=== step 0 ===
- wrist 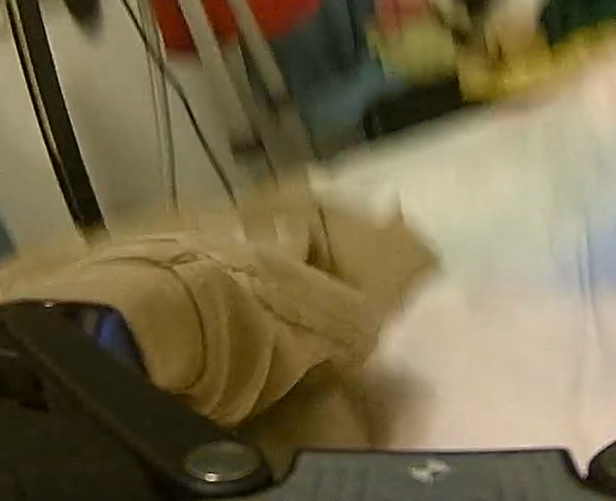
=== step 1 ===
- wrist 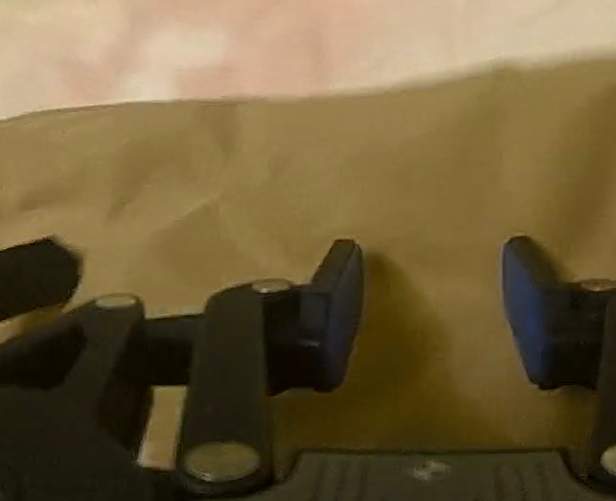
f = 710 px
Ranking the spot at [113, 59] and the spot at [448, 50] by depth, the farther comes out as the spot at [113, 59].
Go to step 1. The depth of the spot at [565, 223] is 5.7 in.
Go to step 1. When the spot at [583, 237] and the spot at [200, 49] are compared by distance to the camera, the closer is the spot at [583, 237].
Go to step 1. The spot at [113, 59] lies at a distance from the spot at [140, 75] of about 1.3 in.
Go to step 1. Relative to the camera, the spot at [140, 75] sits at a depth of 13.8 in.
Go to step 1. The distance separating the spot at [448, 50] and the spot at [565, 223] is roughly 5.1 in.
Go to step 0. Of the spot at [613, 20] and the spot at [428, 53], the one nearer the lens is the spot at [613, 20].
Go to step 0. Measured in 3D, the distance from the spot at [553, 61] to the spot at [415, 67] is 11.0 in.
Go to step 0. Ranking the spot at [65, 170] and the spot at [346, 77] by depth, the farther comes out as the spot at [346, 77].
